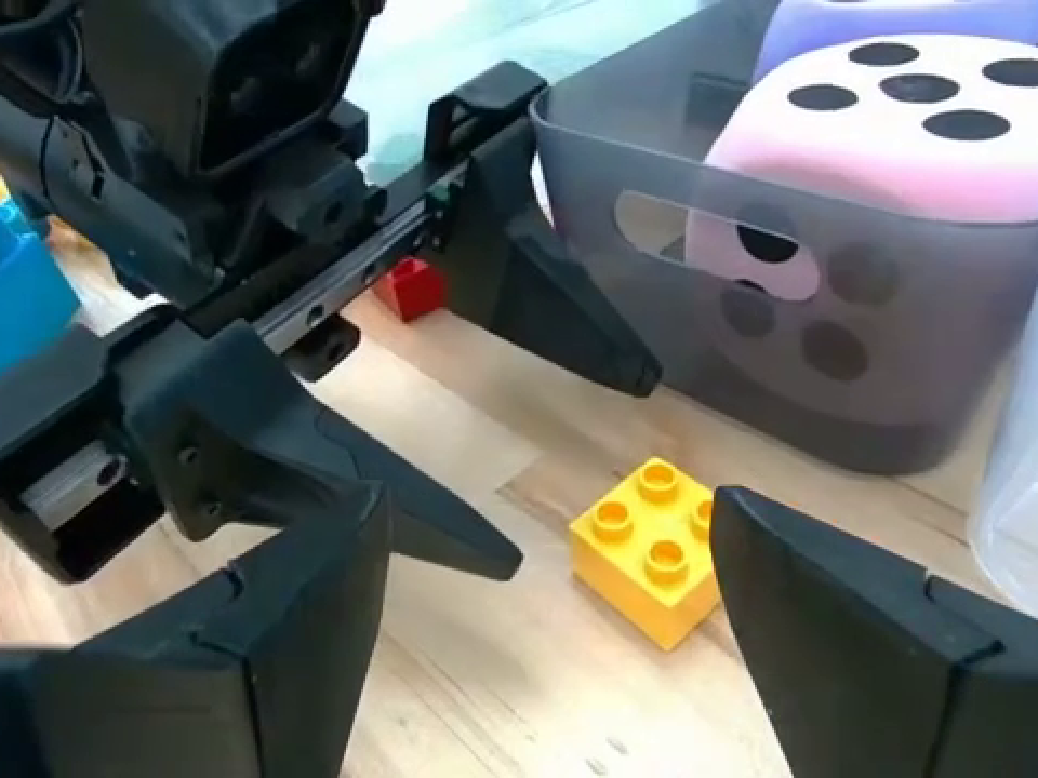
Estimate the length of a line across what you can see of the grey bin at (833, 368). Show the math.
Real size ≈ 14.9 cm
Opposite edges: (560, 82), (989, 379)
Apparent size = sqrt((989 - 560)^2 + (379 - 82)^2) = 522 px
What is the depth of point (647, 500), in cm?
17.3
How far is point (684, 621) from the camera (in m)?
0.159
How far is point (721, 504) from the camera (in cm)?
10.4
